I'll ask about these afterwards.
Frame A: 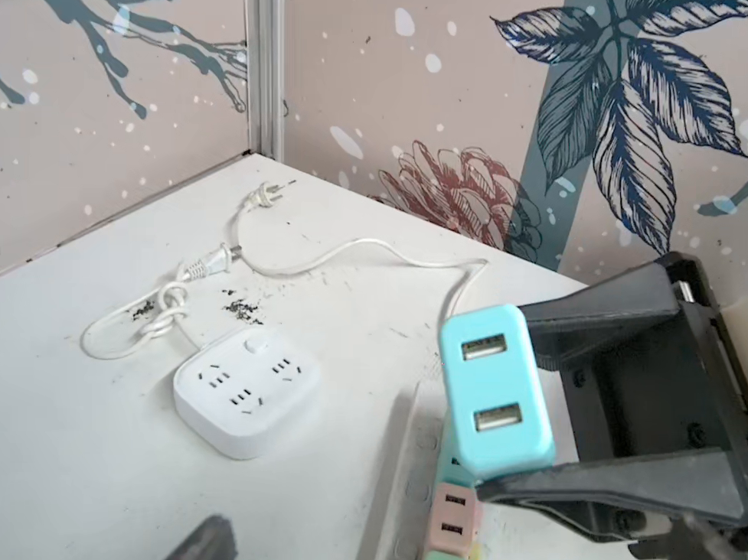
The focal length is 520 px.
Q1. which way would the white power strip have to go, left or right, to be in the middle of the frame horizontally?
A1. right

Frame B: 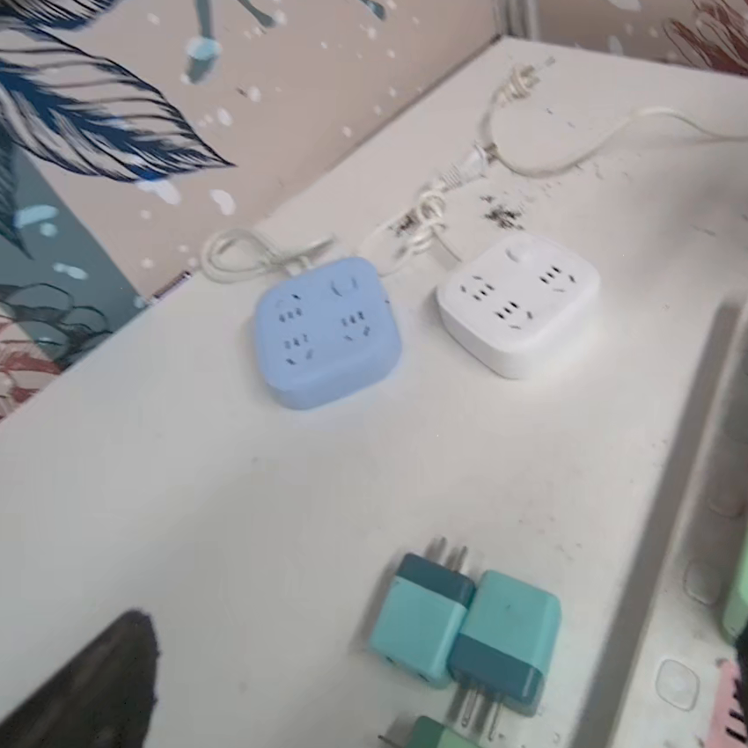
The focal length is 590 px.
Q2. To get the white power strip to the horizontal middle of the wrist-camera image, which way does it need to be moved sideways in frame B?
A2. left

